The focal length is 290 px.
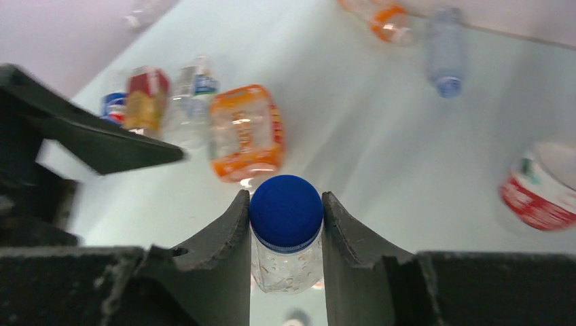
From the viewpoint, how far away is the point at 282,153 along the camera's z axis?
0.453 meters

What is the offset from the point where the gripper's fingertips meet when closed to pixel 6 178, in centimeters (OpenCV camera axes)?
(-17.0, -0.9, 2.4)

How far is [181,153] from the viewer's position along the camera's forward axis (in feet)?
0.786

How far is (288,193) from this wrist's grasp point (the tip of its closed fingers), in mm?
32

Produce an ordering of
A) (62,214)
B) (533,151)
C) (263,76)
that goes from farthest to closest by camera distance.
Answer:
(263,76), (533,151), (62,214)

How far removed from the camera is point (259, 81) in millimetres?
563

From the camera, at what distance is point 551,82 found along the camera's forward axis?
451 mm

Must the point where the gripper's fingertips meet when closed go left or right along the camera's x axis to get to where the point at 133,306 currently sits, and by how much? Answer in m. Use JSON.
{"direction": "left", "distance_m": 0.021}

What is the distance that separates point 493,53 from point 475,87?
8.7 centimetres

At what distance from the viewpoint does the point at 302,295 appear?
36.9 centimetres

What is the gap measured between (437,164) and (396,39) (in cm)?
24.3

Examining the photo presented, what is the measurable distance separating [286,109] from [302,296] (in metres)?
0.304

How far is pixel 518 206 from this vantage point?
317mm

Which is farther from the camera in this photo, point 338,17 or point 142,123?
point 338,17

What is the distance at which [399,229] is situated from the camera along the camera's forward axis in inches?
15.19

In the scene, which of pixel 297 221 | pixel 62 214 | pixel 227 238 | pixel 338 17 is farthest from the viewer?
pixel 338 17

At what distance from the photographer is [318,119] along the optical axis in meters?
0.496

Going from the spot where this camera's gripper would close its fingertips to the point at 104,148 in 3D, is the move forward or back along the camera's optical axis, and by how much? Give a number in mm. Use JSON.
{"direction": "forward", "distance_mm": 70}

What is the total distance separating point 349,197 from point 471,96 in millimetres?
262

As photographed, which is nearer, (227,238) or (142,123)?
(227,238)

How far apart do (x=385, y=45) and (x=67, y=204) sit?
0.542m

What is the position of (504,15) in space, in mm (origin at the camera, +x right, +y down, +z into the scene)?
(374, -258, 506)

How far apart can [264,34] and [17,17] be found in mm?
472

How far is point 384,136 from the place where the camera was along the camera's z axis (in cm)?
45.7

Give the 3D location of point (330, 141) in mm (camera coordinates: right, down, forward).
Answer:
(64, -35, 470)

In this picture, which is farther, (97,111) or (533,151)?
(97,111)

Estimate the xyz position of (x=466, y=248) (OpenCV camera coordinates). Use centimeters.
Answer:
(21.9, 10.6, 36.0)
